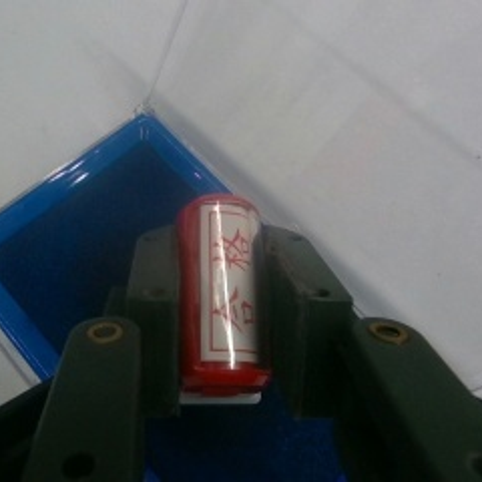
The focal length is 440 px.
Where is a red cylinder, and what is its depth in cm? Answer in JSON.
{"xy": [223, 372], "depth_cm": 8.4}
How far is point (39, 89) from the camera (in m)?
0.176
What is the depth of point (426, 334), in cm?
15.1
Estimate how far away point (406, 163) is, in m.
0.175
